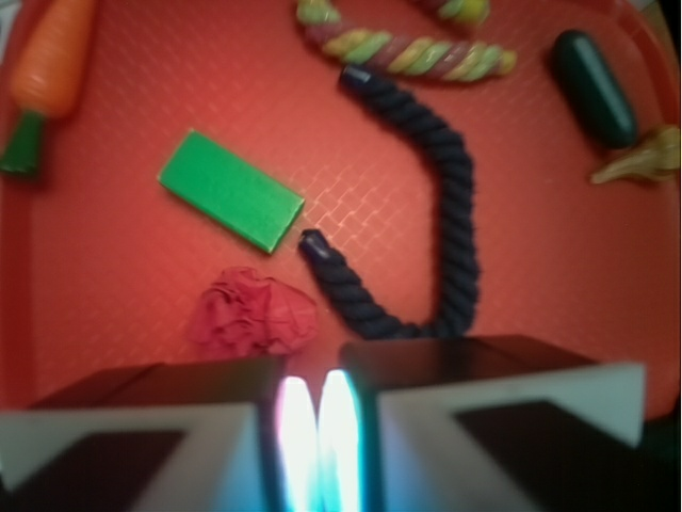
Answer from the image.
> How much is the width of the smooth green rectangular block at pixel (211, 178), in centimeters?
2.8 centimeters
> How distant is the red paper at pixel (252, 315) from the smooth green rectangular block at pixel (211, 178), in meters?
0.062 meters
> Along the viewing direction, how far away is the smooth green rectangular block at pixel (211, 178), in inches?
6.0 inches
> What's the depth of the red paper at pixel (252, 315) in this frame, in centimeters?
14.8 centimeters
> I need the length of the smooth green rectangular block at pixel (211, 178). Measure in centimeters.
6.0 centimeters
